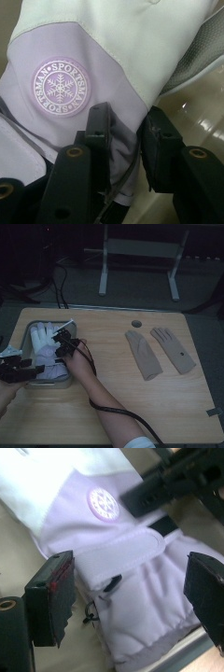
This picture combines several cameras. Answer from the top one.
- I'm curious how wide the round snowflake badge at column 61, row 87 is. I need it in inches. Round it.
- 1 inch
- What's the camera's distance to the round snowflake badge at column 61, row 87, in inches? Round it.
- 3 inches
